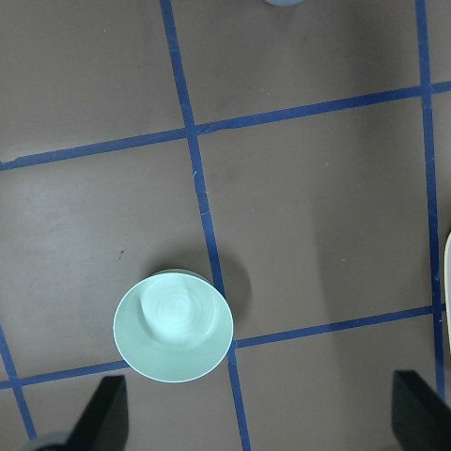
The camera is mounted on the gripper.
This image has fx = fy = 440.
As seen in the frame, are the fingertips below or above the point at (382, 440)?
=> The fingertips appear above the point at (382, 440) in the frame.
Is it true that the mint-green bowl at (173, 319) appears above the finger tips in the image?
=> Yes.
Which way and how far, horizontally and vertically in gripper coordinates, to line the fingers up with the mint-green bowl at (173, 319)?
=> Move the gripper 0.069 m to the left and 0.080 m down.
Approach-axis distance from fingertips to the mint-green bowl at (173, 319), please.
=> 0.308 m.
